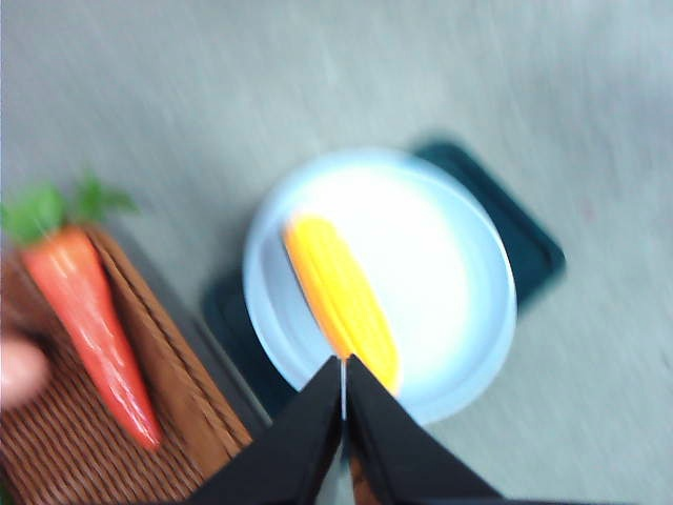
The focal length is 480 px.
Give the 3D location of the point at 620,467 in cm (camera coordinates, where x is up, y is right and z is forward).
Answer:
(-15.7, 20.2, 35.0)

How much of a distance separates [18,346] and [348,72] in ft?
1.19

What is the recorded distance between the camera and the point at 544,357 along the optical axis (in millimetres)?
380

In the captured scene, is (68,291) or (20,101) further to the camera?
(20,101)

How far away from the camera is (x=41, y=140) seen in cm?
42.6

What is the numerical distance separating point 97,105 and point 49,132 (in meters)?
0.05

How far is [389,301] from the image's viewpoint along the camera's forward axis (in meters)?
0.39

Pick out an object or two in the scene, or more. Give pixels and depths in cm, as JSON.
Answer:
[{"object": "corn", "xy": [342, 300], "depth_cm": 33.2}, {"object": "plate", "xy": [452, 264], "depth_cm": 40.2}]

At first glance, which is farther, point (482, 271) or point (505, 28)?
point (505, 28)

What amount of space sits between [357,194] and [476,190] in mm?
110

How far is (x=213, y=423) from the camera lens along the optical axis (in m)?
0.29

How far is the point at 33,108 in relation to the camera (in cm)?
44.1

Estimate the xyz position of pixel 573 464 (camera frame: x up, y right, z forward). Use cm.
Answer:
(-15.4, 16.6, 34.9)

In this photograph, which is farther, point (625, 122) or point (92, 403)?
point (625, 122)

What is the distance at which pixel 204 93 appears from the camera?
453 mm

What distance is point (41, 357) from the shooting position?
31.9 centimetres

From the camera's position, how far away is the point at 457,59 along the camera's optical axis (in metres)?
0.49

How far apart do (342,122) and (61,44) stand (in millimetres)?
288
